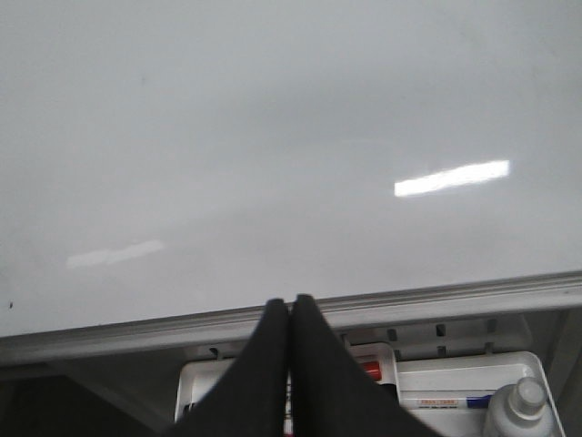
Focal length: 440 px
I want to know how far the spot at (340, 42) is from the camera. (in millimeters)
The camera is 247 mm from the spot at (340, 42).

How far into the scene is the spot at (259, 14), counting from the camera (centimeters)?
Estimated at 25.3 cm.

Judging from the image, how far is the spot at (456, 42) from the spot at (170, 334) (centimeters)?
23.9 cm

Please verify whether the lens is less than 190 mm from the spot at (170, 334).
No.

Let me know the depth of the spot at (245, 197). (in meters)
It's roughly 0.267 m from the lens.

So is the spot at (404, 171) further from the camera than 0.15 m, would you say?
Yes.

